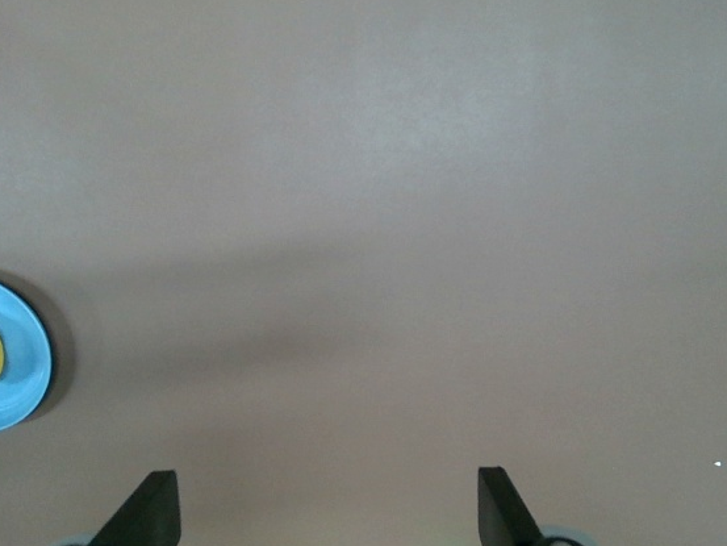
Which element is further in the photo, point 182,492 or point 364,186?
point 182,492

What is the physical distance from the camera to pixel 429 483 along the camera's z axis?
65.9cm

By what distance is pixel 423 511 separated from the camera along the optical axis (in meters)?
0.667

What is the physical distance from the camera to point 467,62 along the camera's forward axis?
0.563 meters

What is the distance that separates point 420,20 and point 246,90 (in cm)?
20.2

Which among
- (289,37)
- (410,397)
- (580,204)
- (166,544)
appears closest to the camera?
(166,544)

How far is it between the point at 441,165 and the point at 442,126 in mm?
42

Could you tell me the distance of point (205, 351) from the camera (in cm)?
61.7

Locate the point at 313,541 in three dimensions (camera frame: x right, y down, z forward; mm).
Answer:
(-67, 362, 672)

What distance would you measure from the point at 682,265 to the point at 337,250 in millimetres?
419

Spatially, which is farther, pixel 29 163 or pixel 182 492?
pixel 182 492

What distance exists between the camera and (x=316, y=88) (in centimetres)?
56.3

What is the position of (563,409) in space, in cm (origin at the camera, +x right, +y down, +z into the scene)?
(25.6, 17.5, 64.4)

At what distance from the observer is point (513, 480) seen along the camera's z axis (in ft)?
2.173

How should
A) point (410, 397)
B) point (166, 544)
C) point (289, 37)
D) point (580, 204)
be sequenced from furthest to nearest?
point (410, 397), point (580, 204), point (289, 37), point (166, 544)

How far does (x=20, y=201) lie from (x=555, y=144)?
0.613m

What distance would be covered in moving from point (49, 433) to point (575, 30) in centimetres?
78.7

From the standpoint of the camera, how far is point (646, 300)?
620 millimetres

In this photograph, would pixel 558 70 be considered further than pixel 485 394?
No

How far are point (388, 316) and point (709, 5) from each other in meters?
0.490

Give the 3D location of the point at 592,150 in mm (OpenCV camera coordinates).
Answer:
(262, -140, 584)

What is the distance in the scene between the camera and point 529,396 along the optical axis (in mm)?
640

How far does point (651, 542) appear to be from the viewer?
2.253ft
